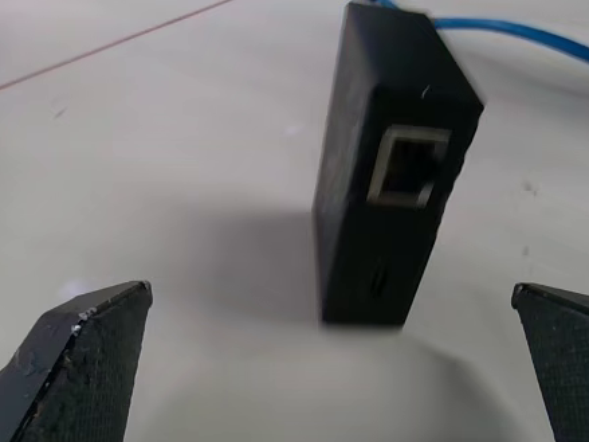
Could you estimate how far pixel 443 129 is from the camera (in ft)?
0.302

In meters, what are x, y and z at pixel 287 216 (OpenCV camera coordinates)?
(-0.002, -0.001, 0.145)

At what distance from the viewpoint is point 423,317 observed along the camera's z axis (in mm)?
122

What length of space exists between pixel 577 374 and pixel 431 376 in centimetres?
3.5

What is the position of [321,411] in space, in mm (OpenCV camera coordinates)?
(5, 38, 104)

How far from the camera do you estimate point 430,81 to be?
0.092 metres

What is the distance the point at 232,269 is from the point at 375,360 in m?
0.041

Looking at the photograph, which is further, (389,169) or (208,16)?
(208,16)

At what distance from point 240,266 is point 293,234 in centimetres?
1.8

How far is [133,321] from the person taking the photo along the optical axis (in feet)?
0.296

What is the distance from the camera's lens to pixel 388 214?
100 mm

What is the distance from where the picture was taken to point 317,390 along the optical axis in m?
0.107

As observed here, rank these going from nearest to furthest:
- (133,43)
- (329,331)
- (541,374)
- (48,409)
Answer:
(48,409)
(541,374)
(329,331)
(133,43)

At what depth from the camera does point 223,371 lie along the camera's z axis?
0.108m

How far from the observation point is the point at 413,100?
0.089m

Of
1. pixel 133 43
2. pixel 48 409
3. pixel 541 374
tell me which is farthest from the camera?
pixel 133 43

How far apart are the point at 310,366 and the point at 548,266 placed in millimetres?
66

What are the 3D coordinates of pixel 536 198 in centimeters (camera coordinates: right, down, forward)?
(6.9, -0.6, 15.3)

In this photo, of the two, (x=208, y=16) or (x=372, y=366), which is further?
(x=208, y=16)

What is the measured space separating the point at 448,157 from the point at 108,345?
65 mm

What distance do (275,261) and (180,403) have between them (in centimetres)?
4.5

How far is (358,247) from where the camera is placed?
0.104 meters
